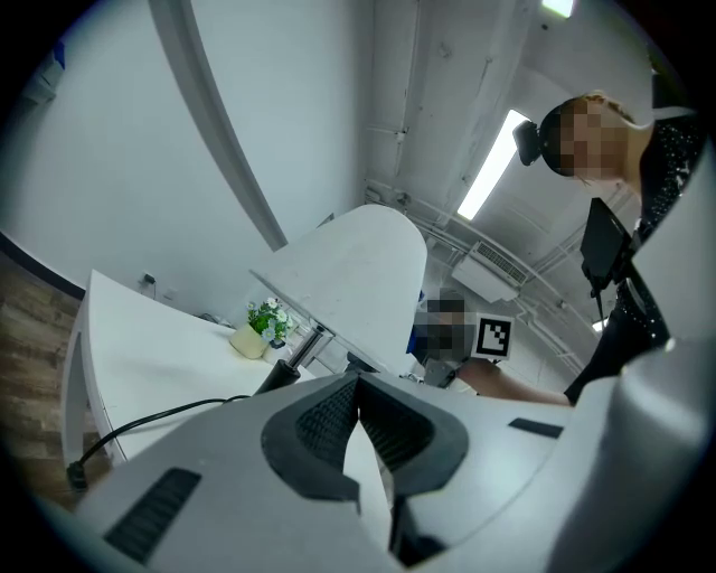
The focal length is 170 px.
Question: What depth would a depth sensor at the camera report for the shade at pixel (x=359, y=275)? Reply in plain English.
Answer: The depth is 14.0 cm.

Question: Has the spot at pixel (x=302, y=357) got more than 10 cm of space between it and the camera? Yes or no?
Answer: Yes

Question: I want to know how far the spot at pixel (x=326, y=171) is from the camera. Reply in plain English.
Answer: Approximately 163.7 cm.

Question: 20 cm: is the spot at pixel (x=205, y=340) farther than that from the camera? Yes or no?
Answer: Yes

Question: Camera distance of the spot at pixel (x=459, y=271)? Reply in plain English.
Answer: 242.6 cm.

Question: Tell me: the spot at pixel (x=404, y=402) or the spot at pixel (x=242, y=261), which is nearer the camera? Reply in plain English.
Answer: The spot at pixel (x=404, y=402) is nearer.

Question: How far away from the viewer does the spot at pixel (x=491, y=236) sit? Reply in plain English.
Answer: Looks like 209.2 cm.

